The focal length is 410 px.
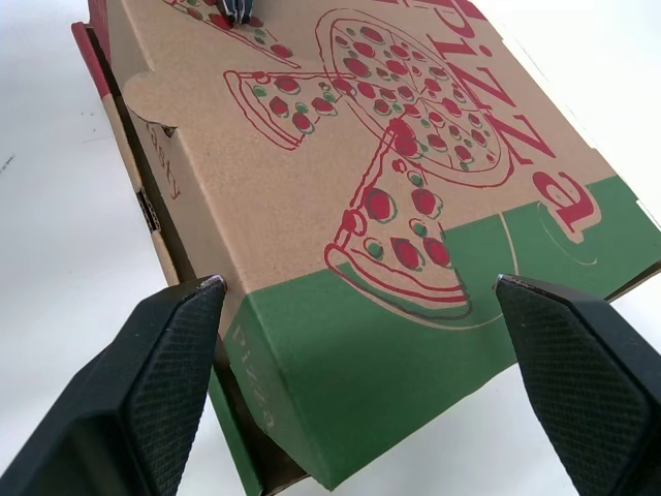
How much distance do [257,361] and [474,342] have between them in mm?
60

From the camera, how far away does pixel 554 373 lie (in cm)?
7.9

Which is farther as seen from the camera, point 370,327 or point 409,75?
point 409,75

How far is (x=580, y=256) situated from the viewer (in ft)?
0.499

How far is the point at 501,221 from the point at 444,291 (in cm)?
4.4

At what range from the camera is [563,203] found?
6.53 inches

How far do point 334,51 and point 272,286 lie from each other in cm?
10.6

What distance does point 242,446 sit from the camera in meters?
0.120

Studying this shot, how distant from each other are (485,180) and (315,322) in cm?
9.4

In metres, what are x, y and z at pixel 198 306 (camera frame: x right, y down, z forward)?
(-0.027, 0.012, 0.082)

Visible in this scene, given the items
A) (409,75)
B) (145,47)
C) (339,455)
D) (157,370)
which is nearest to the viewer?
(157,370)

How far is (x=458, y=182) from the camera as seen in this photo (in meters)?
0.144

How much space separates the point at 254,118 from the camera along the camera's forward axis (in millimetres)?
118

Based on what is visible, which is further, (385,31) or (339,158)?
(385,31)

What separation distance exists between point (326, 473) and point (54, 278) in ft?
0.508

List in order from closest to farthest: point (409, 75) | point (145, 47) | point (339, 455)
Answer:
1. point (339, 455)
2. point (145, 47)
3. point (409, 75)

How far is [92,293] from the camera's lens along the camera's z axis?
0.576 ft

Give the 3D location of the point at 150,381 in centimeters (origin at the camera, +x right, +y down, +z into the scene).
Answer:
(-2.8, 2.0, 6.2)

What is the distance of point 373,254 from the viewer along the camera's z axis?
11.4cm

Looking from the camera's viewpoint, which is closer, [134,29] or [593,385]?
[593,385]

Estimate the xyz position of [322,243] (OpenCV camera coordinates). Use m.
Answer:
(-0.002, -0.001, 0.106)

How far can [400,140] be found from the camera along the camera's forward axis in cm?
14.3

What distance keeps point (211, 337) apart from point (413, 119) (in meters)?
0.110
